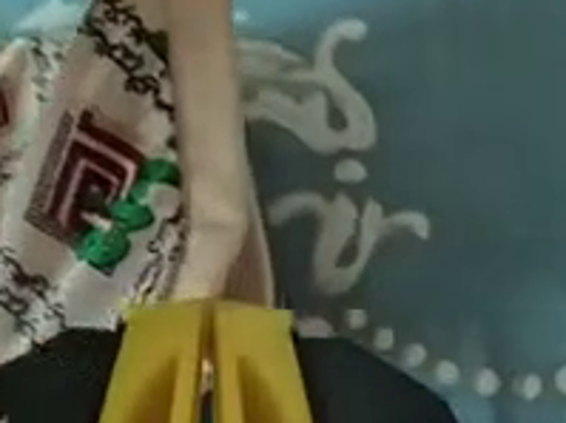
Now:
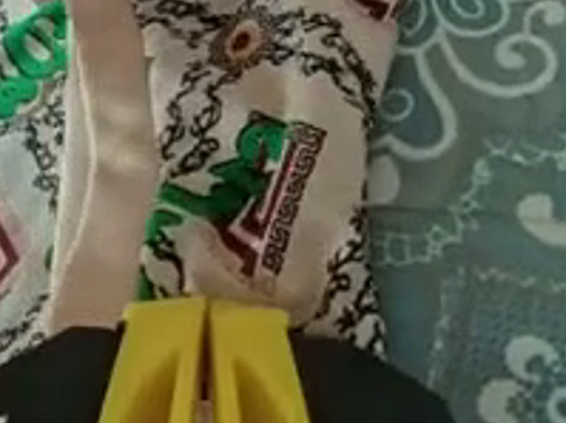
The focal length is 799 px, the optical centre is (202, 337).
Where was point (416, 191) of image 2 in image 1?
hidden
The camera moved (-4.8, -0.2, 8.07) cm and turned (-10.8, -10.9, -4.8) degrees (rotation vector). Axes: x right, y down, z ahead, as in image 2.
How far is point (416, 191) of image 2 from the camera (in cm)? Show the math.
In image 1: hidden, so can't triangulate
Estimated depth ~ 18.0 cm
